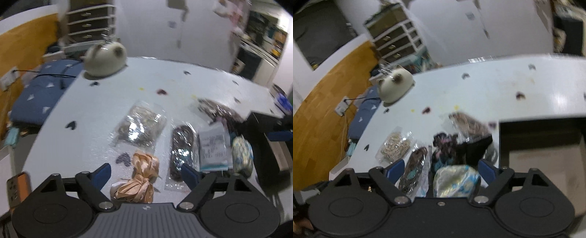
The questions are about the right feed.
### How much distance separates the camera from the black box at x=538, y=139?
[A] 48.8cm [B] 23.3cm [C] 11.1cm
B

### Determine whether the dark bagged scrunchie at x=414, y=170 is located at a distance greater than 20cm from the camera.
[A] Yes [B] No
A

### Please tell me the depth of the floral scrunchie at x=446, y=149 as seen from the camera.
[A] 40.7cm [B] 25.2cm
B

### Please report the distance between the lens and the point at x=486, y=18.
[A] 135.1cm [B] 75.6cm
B

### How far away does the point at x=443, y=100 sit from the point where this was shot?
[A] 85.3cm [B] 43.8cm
B

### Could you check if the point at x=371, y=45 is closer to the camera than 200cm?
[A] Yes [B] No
A

